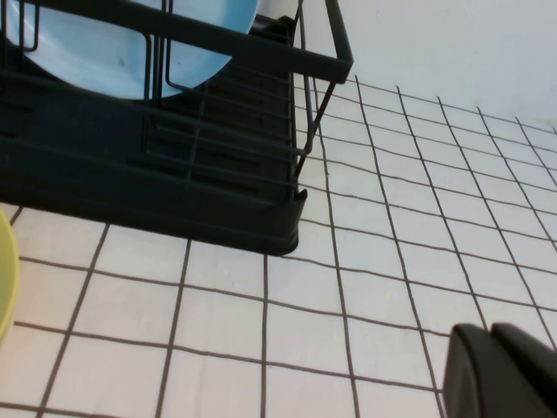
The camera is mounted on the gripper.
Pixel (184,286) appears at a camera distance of 10in.
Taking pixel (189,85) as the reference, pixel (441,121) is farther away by 5in.
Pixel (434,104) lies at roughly 18in from the camera.
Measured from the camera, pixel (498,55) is 18in away.
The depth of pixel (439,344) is 11in.
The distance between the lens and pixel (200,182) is 12in.
